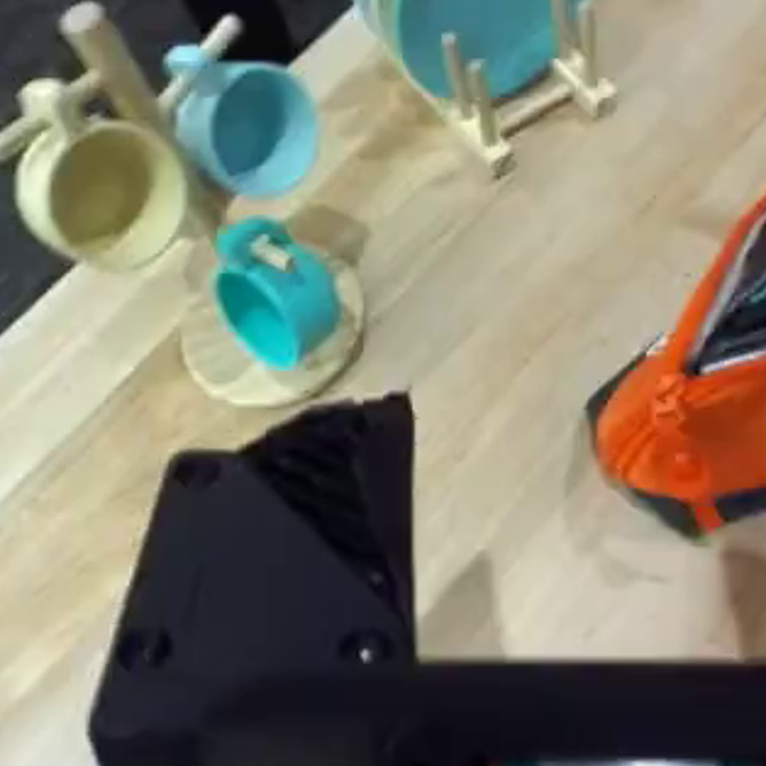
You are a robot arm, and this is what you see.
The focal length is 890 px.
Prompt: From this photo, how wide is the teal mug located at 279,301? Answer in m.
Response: 0.066m

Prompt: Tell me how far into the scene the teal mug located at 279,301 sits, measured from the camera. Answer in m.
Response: 0.384m

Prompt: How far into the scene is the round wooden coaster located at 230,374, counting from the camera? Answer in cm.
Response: 46.4cm

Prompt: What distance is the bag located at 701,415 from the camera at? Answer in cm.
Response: 32.8cm

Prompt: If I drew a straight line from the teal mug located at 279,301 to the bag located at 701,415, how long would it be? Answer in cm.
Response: 18.0cm

